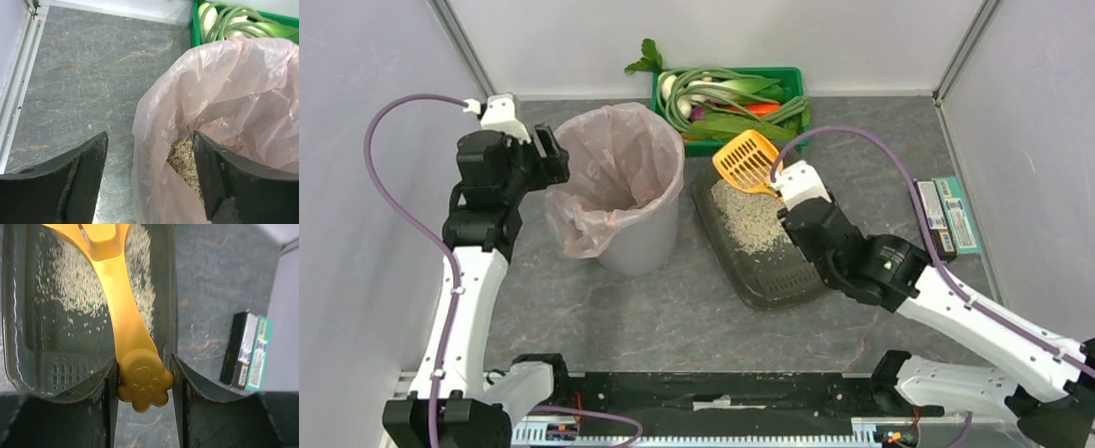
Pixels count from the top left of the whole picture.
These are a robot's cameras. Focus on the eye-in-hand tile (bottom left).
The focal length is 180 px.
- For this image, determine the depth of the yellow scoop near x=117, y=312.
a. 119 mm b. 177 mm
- a.
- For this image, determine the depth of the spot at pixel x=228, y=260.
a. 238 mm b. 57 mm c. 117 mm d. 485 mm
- d.
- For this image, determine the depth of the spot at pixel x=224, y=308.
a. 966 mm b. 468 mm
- b.
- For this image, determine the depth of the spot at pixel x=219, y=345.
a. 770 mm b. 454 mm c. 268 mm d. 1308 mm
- b.
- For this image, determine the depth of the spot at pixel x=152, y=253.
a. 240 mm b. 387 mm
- b.
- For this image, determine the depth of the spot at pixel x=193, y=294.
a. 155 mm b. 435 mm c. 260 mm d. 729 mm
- b.
